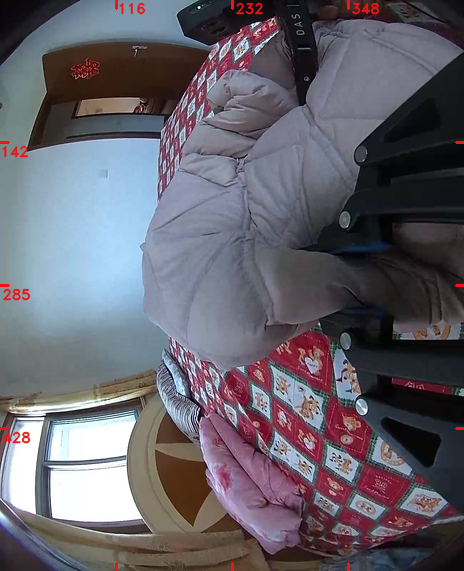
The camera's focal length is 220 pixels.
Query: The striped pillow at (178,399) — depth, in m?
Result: 1.05m
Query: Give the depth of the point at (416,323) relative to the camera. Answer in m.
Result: 0.08m
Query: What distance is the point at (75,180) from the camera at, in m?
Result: 1.52m
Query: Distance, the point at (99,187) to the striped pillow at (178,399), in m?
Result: 2.03m
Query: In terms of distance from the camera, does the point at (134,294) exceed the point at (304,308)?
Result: yes
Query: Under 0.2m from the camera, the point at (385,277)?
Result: yes
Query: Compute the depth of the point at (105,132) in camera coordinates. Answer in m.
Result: 2.61m
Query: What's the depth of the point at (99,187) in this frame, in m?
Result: 1.68m
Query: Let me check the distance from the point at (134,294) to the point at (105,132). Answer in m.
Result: 3.17m
